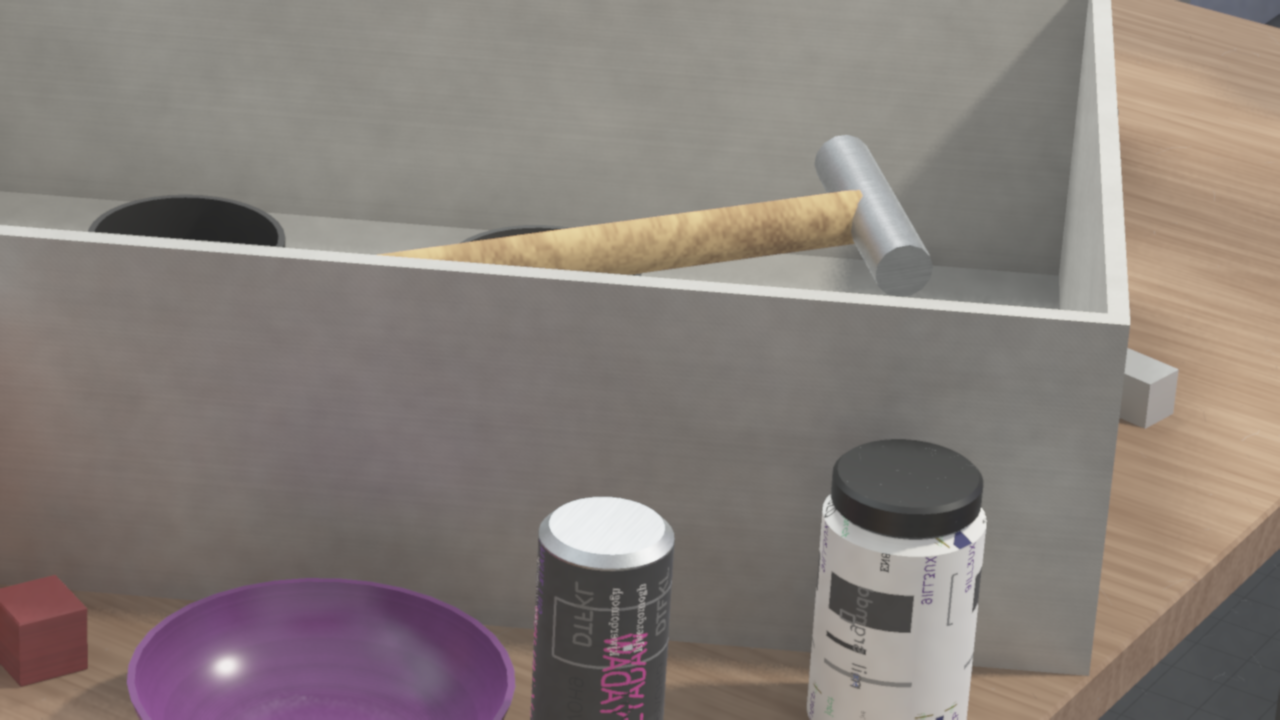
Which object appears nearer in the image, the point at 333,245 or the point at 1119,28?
the point at 333,245

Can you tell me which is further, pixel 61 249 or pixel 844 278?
pixel 844 278

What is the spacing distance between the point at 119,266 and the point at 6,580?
6.52 inches

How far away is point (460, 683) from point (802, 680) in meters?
0.154

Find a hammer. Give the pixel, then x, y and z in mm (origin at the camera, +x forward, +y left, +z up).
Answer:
(735, 232), at (1876, -44, 58)

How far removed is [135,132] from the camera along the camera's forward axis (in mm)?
2131

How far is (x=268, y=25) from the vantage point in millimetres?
2097

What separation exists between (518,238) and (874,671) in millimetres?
298

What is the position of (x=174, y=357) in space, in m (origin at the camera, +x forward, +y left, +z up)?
(1.744, 0.197, 0.001)

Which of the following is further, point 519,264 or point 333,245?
point 333,245

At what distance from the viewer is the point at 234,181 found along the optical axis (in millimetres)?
2139

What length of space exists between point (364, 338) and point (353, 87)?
1.311ft

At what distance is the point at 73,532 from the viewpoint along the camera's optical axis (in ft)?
5.863

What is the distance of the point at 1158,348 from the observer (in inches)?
81.25

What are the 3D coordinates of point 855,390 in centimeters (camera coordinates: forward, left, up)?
(172.6, -9.0, -1.3)

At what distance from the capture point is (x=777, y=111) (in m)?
2.097

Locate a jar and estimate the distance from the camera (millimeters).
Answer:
(897,584), 1666 millimeters

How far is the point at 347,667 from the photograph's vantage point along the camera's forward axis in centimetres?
173.4

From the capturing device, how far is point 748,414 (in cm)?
173.5
